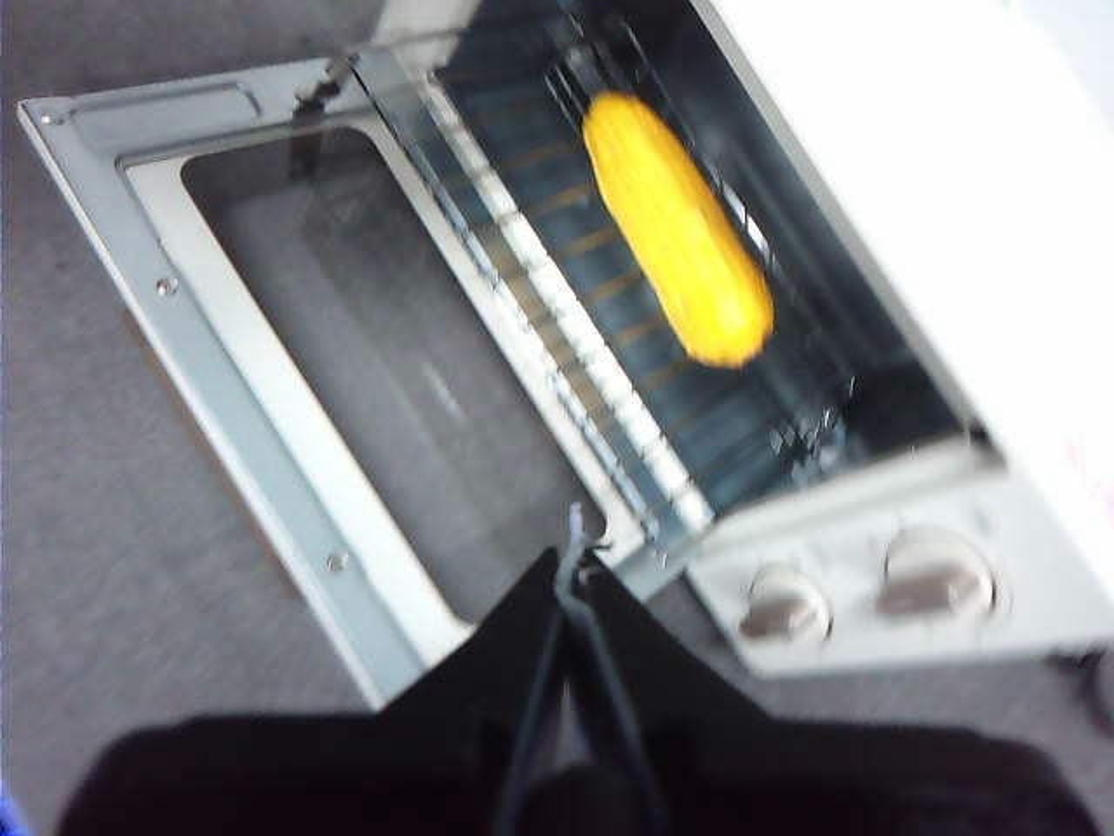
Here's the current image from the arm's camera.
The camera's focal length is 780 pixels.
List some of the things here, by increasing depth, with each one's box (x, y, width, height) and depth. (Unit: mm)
- yellow squash: [583, 92, 192, 275]; 332 mm
- white toaster oven: [19, 0, 1095, 704]; 391 mm

